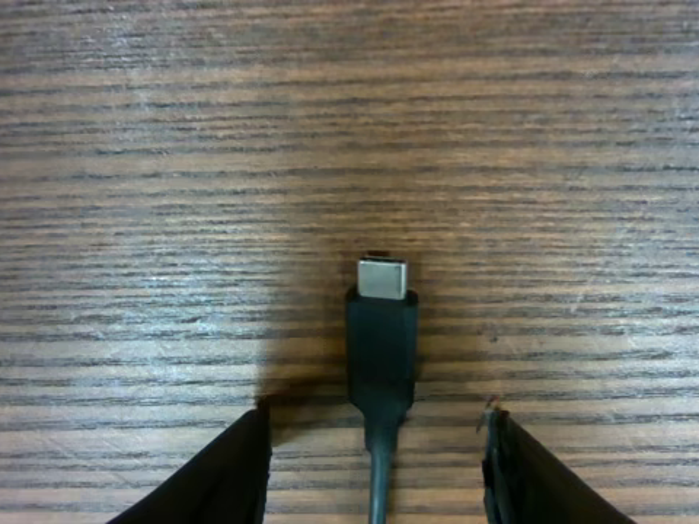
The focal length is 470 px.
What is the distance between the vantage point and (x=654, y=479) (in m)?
0.095

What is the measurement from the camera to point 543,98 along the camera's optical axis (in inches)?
2.65

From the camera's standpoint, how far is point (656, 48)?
63 millimetres

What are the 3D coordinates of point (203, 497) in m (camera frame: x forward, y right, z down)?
(0.062, -0.019, 0.031)

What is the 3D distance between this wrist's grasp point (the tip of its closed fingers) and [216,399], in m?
0.033

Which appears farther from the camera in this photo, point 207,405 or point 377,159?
point 207,405

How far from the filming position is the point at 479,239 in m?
0.077

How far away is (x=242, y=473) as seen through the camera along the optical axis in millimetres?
77

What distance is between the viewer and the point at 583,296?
3.14 inches

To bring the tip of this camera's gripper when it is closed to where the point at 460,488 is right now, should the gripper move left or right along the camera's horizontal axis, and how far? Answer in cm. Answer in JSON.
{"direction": "right", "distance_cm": 1.9}

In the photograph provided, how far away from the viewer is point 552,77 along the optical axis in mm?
66

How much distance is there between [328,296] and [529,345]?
3.8cm

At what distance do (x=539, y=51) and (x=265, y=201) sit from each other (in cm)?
4.7

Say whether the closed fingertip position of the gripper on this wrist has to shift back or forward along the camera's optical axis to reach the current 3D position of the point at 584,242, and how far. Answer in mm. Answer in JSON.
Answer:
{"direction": "back", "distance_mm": 19}

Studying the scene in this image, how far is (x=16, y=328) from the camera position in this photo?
0.094 metres

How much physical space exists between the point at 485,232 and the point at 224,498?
0.057 m

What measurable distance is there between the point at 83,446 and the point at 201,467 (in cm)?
5.3

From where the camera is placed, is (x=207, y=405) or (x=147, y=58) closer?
(x=147, y=58)

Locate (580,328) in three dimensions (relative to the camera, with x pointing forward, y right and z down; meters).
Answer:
(0.082, 0.042, 0.012)

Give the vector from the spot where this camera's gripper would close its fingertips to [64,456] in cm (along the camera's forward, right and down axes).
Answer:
(1.3, -6.8, 0.8)

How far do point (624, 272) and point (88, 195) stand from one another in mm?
91

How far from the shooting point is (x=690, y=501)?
97mm

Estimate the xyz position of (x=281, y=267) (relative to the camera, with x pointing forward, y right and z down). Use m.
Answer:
(0.083, -0.012, 0.001)
